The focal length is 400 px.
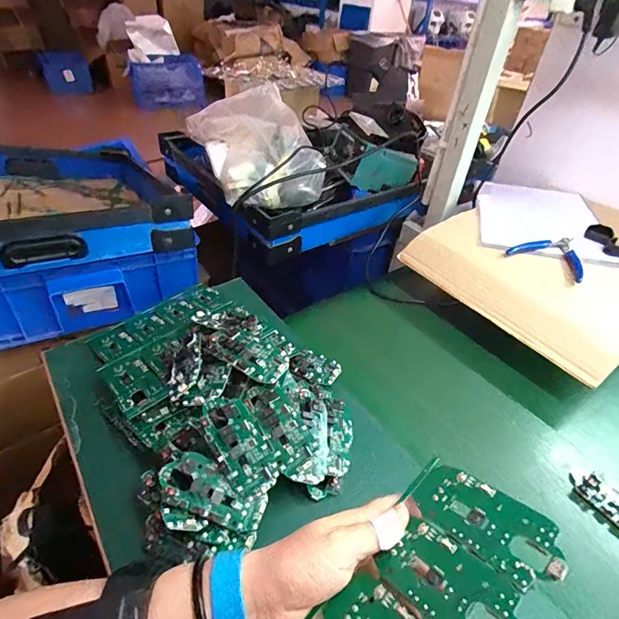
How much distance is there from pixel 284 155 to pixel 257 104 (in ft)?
0.69

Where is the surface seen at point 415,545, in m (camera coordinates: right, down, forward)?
(0.071, 0.159, 0.272)

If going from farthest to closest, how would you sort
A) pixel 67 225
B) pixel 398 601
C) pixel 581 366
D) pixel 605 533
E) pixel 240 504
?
pixel 67 225 → pixel 581 366 → pixel 605 533 → pixel 240 504 → pixel 398 601

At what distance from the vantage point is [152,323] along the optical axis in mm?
567

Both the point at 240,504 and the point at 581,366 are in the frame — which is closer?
the point at 240,504

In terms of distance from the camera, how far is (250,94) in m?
0.82

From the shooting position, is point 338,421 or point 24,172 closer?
point 338,421

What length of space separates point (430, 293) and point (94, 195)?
2.552ft

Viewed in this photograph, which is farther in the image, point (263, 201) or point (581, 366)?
point (263, 201)

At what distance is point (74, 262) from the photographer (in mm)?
607

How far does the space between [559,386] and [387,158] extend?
0.49 meters

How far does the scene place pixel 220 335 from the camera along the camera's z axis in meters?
0.45

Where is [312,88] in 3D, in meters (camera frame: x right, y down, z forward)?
(0.008, -0.563, 1.007)

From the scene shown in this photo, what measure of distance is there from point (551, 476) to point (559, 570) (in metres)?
0.27

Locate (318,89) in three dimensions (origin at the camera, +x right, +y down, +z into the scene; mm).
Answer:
(25, -567, 1021)

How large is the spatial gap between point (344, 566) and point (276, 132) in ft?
2.19

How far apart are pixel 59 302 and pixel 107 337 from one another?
0.597ft

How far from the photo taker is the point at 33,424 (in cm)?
76.3

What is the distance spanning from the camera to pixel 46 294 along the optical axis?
2.049 ft

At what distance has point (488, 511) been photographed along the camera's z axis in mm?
272

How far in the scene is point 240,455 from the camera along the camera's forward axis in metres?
0.38

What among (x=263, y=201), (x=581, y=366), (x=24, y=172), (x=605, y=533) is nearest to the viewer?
(x=605, y=533)

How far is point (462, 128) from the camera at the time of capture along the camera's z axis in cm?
69.4
